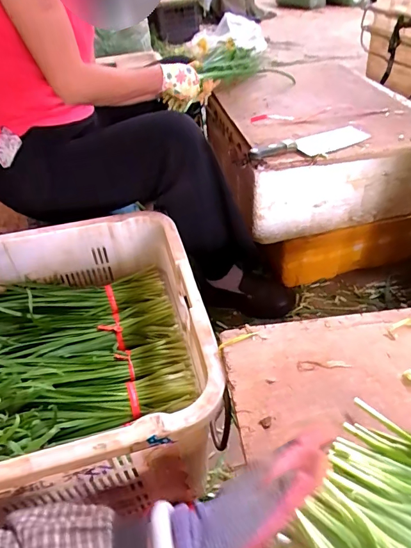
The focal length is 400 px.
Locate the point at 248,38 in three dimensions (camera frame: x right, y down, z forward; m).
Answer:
(0.264, -1.462, 2.506)

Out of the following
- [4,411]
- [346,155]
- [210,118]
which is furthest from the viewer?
[210,118]

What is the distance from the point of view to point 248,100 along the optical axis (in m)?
1.03

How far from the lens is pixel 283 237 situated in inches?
39.31

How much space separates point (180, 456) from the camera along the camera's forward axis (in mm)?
553

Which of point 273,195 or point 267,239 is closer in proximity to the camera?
point 273,195

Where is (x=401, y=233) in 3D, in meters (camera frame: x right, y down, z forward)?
(0.534, -0.111, 1.104)

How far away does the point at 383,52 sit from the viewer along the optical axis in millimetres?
1708

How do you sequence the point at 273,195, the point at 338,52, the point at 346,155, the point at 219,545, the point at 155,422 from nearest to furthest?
1. the point at 219,545
2. the point at 155,422
3. the point at 346,155
4. the point at 273,195
5. the point at 338,52

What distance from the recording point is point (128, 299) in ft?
2.61

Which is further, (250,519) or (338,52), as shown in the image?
(338,52)

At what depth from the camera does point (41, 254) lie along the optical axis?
31.56 inches

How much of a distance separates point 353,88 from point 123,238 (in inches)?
28.88

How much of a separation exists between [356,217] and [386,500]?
0.81 m

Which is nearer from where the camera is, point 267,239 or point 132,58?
point 267,239

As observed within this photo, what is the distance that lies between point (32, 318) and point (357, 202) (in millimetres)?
780

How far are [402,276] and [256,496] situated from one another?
1011 millimetres

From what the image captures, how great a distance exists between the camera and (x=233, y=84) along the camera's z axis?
1.05 metres

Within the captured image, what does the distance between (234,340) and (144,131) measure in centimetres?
46.3

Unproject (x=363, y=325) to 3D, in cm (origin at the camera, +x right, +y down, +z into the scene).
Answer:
(21.5, 7.0, 55.2)

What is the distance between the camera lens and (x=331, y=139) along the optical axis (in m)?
0.84

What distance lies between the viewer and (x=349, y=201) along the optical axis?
0.98 metres

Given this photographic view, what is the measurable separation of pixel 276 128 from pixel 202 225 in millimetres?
279
